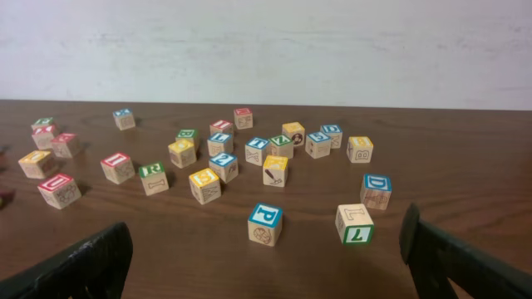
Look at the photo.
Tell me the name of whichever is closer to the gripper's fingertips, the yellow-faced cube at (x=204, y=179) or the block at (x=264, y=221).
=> block
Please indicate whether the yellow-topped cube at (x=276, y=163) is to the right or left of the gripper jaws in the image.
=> right
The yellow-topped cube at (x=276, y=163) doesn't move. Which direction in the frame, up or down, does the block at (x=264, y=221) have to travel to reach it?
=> up
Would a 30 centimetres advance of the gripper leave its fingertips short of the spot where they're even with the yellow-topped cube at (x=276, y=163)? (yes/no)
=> no
